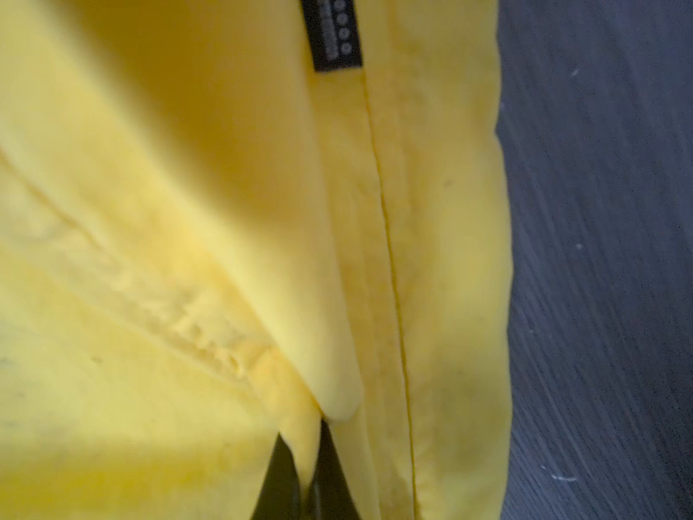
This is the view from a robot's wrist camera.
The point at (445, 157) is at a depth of 9 cm.
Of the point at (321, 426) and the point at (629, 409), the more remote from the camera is the point at (629, 409).
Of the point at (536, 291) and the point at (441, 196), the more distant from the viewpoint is the point at (536, 291).
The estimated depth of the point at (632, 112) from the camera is 10 cm.
